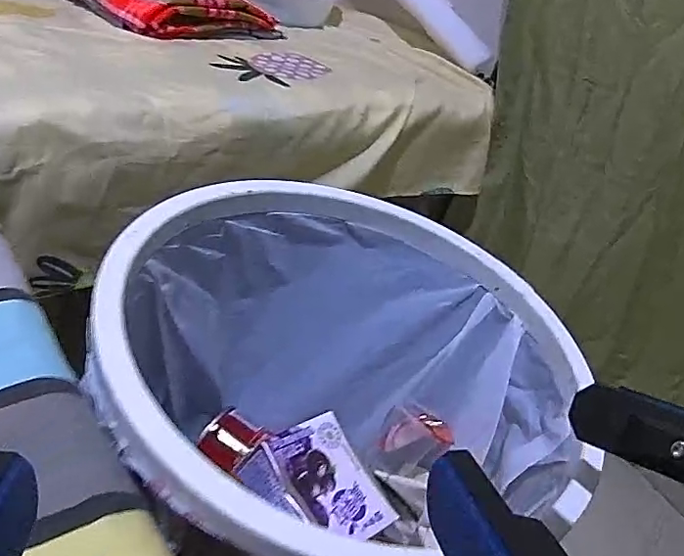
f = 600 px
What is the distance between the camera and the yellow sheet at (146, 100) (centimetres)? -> 58 centimetres
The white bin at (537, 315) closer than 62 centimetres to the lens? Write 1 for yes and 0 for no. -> 1
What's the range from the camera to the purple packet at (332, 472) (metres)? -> 0.29 metres
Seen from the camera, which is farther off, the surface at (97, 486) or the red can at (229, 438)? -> the red can at (229, 438)
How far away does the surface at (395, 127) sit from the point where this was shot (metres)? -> 0.83 metres
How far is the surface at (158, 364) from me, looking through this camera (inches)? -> 12 inches
